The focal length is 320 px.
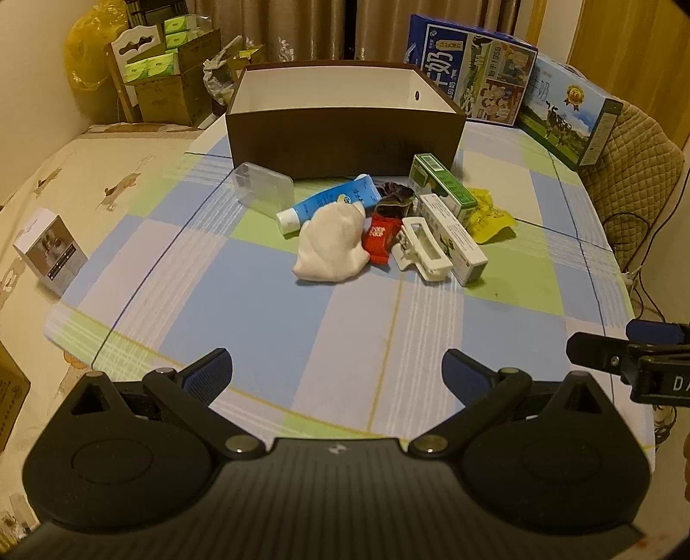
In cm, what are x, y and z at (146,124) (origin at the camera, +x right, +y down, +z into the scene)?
(-86.6, -67.6, 115.8)

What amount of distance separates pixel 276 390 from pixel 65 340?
10.67 inches

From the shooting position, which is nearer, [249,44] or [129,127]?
[129,127]

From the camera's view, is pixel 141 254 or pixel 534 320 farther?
pixel 141 254

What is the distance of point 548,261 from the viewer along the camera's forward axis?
1.294ft

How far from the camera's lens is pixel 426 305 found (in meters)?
0.342

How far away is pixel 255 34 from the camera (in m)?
1.431

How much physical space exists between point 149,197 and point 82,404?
0.465 meters

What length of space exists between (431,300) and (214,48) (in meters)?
1.498

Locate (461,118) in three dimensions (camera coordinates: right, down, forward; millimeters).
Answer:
(181, -226, 406)

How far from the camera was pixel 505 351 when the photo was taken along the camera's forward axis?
1.005ft

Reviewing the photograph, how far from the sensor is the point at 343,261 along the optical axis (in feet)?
1.138

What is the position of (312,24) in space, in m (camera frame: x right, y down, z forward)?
(-0.130, -1.298, 1.300)

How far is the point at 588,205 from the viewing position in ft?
1.611

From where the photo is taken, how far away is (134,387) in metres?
0.082

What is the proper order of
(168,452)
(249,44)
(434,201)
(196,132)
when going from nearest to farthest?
1. (168,452)
2. (434,201)
3. (196,132)
4. (249,44)

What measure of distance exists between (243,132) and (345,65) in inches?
11.73

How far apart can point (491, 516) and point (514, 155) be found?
698 mm

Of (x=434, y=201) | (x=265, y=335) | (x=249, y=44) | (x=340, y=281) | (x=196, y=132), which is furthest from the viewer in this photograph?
(x=249, y=44)

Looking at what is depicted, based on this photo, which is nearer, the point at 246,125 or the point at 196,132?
the point at 246,125

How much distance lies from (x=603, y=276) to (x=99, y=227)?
47.87 inches

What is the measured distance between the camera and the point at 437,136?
0.430m

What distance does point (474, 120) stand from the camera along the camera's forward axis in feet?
2.108
